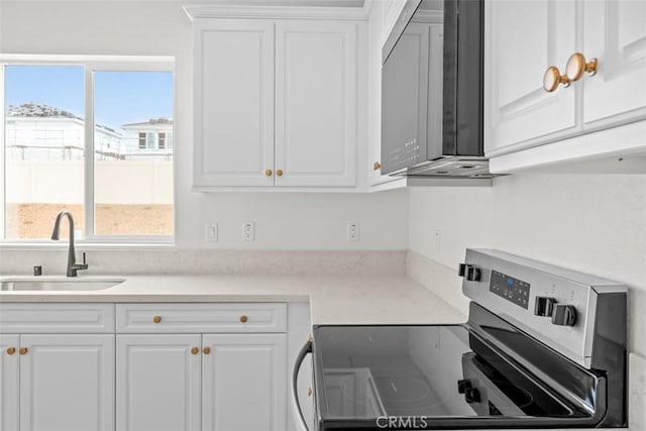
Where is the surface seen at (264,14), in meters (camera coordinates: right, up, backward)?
(-0.28, 0.99, -2.58)

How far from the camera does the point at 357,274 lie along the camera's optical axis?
2951 millimetres

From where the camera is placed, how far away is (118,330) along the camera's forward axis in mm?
2340

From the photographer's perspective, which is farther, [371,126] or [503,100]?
[371,126]

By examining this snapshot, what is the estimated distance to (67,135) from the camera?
305 cm

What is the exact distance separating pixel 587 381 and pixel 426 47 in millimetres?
792

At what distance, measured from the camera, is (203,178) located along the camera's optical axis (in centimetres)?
261

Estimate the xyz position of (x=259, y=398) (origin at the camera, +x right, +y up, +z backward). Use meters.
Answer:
(-0.28, -0.82, -2.37)

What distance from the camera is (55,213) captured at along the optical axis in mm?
3053

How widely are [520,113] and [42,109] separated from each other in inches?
116

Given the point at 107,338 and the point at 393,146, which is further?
the point at 107,338

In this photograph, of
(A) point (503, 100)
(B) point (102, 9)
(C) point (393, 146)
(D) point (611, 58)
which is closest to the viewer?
(D) point (611, 58)

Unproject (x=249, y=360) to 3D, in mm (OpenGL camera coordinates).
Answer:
(-330, -655, -2367)

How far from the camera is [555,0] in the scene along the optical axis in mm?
755

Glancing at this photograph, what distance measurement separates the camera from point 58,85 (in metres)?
3.03

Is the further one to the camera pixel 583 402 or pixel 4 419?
pixel 4 419

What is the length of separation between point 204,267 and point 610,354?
2.27 meters

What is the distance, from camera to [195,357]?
7.72ft

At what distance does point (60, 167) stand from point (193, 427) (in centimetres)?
170

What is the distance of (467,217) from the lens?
198cm

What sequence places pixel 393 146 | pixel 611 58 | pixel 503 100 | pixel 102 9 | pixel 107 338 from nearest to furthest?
1. pixel 611 58
2. pixel 503 100
3. pixel 393 146
4. pixel 107 338
5. pixel 102 9

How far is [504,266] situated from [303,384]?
128 cm

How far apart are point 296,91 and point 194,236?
3.28 ft
